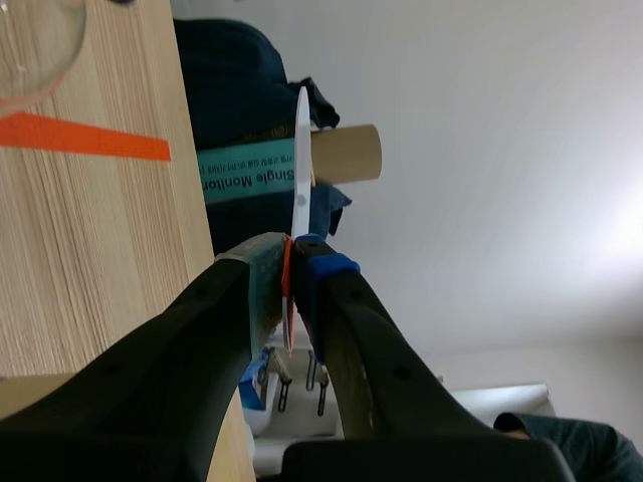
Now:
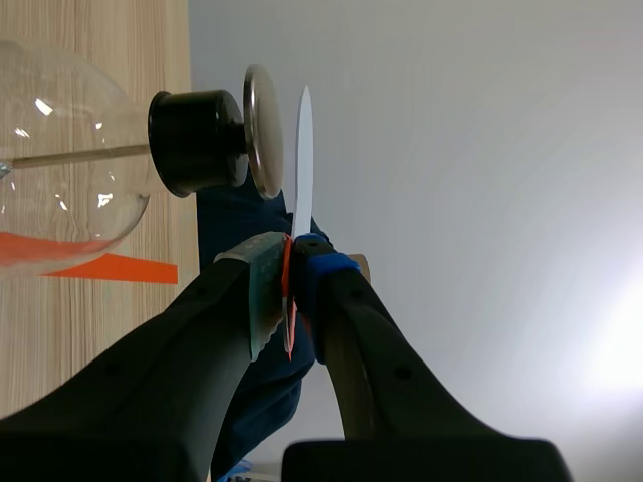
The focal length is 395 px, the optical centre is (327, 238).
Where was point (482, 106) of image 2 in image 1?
out of view
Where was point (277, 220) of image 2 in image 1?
[277, 87]
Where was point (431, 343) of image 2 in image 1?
[444, 221]
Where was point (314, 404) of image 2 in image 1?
hidden
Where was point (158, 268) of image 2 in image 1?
[145, 142]
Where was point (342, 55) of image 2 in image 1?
out of view
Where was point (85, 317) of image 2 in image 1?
[64, 194]
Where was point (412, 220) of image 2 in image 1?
[427, 89]
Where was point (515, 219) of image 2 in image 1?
[544, 83]
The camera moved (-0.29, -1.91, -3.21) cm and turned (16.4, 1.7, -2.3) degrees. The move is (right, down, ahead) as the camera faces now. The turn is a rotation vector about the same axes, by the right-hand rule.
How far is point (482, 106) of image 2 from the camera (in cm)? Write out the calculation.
In image 1: out of view, so can't triangulate
Depth ~ 81.2 cm
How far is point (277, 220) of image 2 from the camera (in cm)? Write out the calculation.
In image 1: (277, 87)
Lens distortion: small
With the camera's turn undone = (277, 87) rotated by (-16.4, -1.7, 2.3) degrees = (272, 204)
Parallax in y = 204 - 220 = -16 px
Pixels from centre = 204 - 238 = -34 px
Depth = (focal length * move down - pixels from centre * move ahead) / parallax = (395 * (-1.91) - (-34) * (-3.21)) / (-16) = (-754.45 - 109.14) / (-16) = -863.59 / (-16) = 54.0 cm
